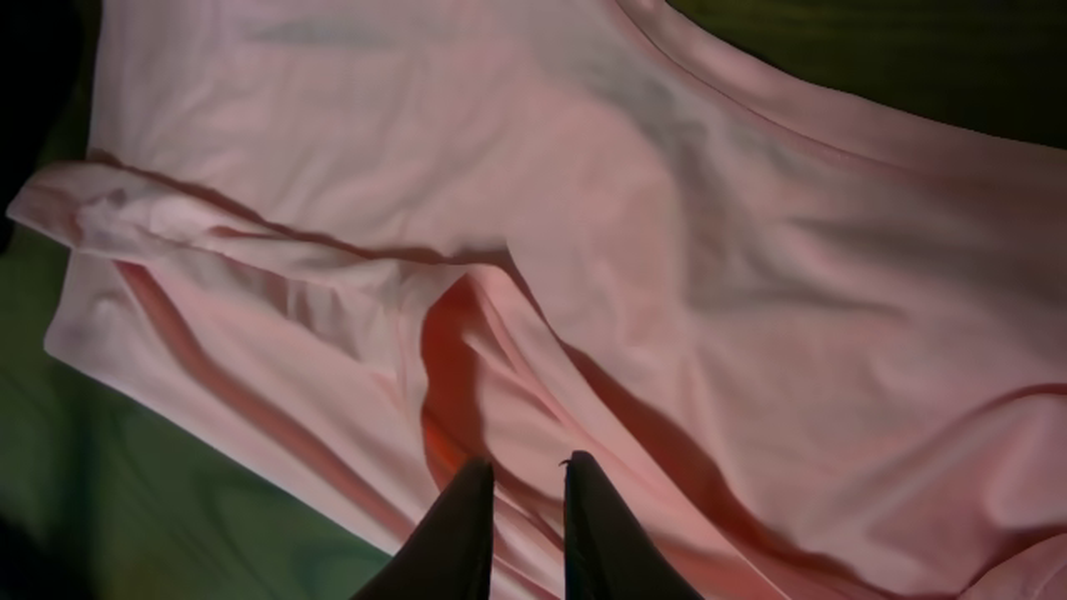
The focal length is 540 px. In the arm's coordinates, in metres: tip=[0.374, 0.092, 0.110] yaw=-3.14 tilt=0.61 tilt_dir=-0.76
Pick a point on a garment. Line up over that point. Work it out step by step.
Garment: pixel (464, 227)
Going straight down, the gripper lands at: (673, 385)
Gap right in the image ≈ -0.093 m
Gap up in the image ≈ 0.062 m
Image right, in the arm's axes = (cos(yaw), sin(yaw)) = (cos(-3.14), sin(-3.14)) = (-1.000, -0.002)
Image up, in the arm's axes = (-sin(yaw), cos(yaw)) = (0.002, -1.000)
Move = gap right * image right + gap up * image up = -0.093 * (-1.000, -0.002) + 0.062 * (0.002, -1.000) = (0.093, -0.062) m
New position = tip + move = (0.374, 0.092) + (0.093, -0.062) = (0.467, 0.030) m
Distance to move = sqrt(0.093^2 + (-0.062)^2) = 0.112 m
Lined up already (within 0.02 m)? 0.112 >= 0.02, so no
